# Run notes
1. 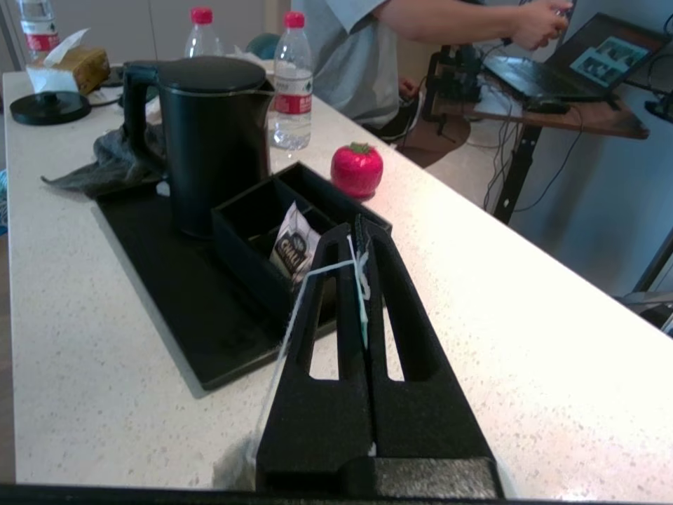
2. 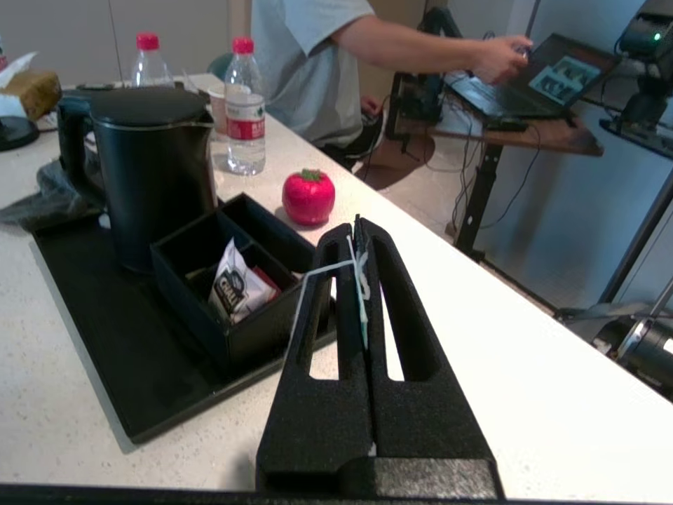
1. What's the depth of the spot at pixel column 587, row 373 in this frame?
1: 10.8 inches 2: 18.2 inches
2
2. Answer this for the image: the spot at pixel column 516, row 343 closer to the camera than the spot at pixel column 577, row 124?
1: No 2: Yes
2
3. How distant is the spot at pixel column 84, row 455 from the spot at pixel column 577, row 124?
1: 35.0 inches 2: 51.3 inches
2
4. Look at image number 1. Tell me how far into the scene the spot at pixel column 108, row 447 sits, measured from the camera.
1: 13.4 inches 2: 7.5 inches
1
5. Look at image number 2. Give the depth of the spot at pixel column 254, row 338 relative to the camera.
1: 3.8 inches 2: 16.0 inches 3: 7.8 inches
2
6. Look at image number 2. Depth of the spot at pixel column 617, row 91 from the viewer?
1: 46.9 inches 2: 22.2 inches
1
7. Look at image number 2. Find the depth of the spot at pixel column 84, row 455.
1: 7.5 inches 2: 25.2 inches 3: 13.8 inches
3
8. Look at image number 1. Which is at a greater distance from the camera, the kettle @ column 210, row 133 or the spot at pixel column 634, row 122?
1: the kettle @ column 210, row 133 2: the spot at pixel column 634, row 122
2
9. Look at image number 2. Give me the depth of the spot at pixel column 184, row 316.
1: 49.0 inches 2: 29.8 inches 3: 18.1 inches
3
